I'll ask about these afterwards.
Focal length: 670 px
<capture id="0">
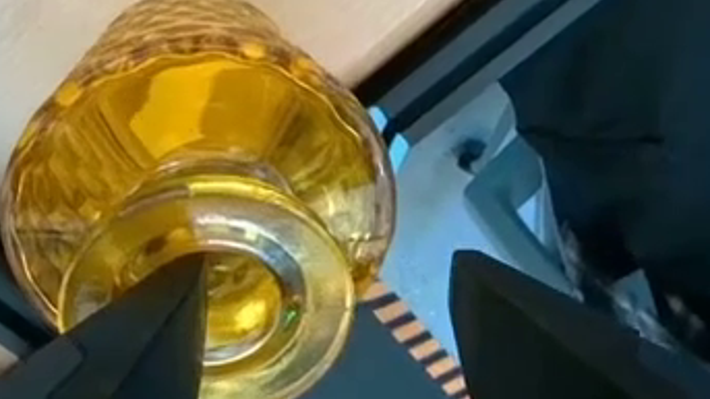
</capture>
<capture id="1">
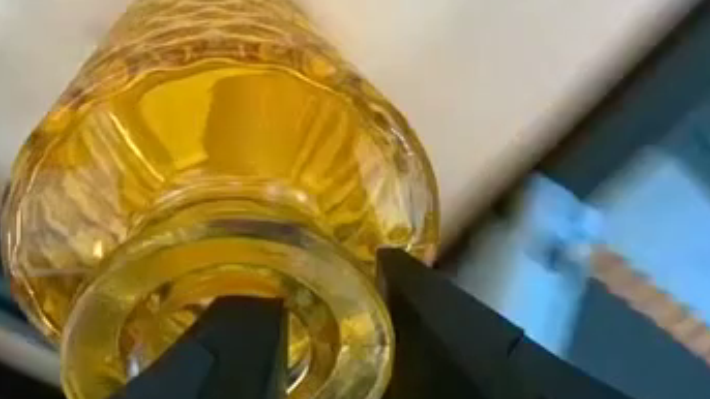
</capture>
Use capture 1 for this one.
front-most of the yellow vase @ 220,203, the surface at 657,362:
the yellow vase @ 220,203
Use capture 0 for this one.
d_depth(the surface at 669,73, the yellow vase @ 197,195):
318 mm
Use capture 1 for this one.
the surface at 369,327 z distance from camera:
91 mm
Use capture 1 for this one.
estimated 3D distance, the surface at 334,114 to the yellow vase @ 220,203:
24 mm
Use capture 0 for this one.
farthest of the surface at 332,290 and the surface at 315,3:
the surface at 315,3
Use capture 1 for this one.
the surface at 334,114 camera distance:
103 mm
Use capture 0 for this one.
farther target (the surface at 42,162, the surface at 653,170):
the surface at 653,170
